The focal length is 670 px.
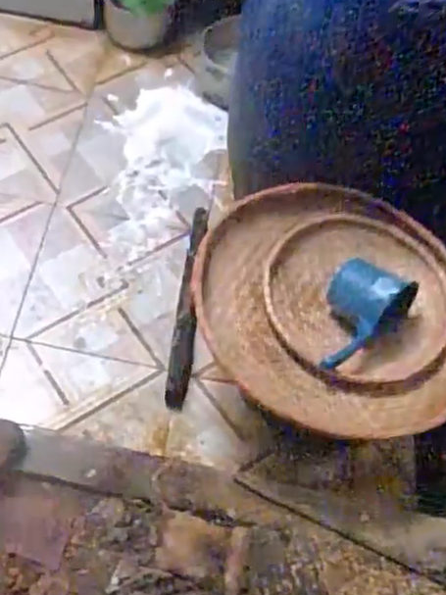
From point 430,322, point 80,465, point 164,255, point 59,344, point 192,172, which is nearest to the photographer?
point 80,465

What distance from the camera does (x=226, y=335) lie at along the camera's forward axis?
4.423 feet

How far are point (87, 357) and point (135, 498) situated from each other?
1.383 feet

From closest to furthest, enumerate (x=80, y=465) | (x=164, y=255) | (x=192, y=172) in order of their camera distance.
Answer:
(x=80, y=465)
(x=164, y=255)
(x=192, y=172)

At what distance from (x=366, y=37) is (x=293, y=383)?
0.938m

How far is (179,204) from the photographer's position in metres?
1.847

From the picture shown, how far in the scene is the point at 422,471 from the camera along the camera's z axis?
53.98 inches

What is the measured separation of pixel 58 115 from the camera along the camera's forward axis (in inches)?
76.43

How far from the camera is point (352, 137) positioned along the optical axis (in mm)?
1887

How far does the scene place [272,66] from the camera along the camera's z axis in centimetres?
182.8

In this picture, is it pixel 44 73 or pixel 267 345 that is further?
pixel 44 73

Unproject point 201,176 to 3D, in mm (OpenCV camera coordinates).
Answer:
(-66, -338, 1899)

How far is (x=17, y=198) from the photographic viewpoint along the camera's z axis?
1791 mm

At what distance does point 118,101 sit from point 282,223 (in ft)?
2.847

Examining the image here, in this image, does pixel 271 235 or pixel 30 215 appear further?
pixel 30 215

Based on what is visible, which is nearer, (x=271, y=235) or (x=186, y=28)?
(x=271, y=235)

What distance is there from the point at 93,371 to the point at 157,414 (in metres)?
0.184

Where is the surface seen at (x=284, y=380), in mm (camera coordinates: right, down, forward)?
(110, 155, 1272)

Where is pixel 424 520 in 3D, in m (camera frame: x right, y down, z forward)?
(0.375, 0.423, 1.329)

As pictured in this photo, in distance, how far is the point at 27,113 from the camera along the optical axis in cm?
191.0

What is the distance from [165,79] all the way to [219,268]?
2.954ft

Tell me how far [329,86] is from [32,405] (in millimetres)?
1119

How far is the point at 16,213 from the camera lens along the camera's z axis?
1764mm
